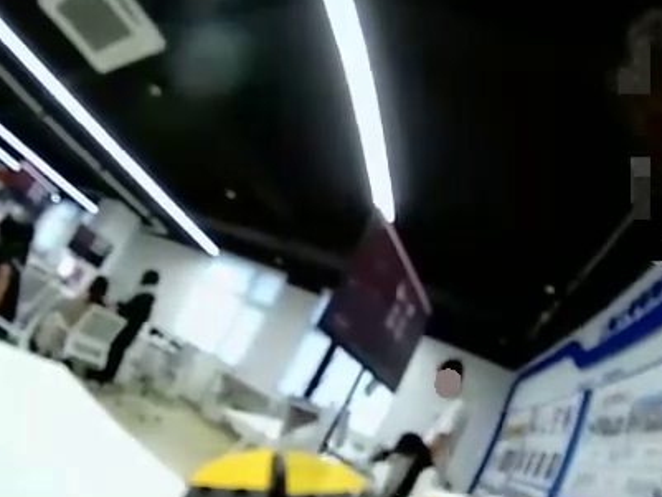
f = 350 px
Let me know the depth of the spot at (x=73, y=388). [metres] 0.8
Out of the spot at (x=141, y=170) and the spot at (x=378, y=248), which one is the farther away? spot at (x=141, y=170)
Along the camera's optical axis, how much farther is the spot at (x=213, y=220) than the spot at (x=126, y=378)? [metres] 1.5
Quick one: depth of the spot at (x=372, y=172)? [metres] 2.2
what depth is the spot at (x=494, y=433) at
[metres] 3.4
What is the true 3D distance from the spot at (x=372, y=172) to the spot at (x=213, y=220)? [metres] 3.2
